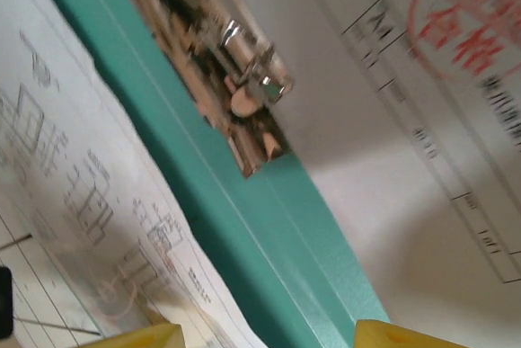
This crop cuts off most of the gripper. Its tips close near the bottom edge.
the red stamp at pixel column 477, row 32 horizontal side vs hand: right
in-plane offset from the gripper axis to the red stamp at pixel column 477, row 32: right: 42 mm / up: 73 mm
